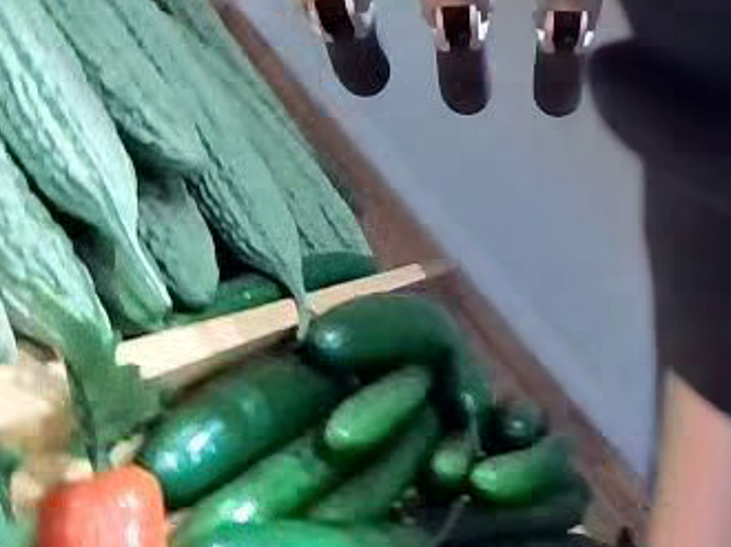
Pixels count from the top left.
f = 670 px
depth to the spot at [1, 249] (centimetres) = 25.9
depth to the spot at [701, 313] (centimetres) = 6.4
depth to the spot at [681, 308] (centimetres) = 6.7
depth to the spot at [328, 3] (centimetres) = 15.1
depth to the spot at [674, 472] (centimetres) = 7.7
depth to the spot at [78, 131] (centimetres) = 29.8
